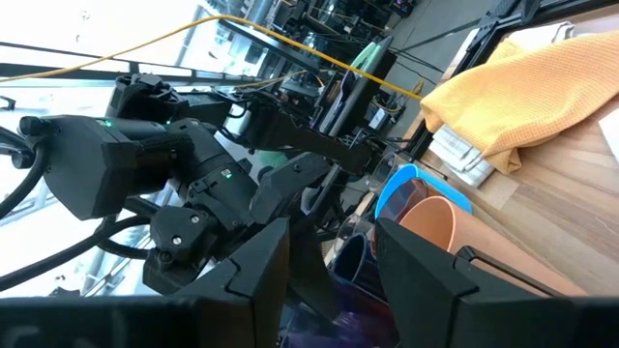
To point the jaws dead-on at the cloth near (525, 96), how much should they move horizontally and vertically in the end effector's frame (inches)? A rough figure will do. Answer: Right by 11 inches, up by 0 inches
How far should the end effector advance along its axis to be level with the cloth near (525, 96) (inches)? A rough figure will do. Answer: About 13 inches
